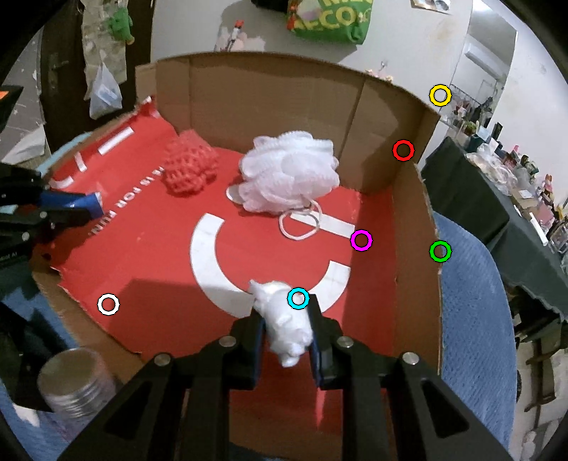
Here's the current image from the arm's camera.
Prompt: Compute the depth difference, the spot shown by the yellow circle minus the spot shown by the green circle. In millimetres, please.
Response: Looks like 542 millimeters.

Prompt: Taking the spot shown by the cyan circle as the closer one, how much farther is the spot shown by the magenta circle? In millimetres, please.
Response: Roughly 99 millimeters farther from the camera.

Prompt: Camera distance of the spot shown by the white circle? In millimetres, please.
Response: That's 118 millimeters.

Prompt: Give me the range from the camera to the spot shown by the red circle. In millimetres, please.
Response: Close to 195 millimeters.

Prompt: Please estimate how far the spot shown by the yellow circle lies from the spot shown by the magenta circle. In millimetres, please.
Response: 1071 millimeters or so.

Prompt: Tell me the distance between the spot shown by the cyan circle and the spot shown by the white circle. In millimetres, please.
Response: They're about 140 millimeters apart.

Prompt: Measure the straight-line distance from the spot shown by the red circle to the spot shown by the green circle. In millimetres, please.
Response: approx 150 millimeters

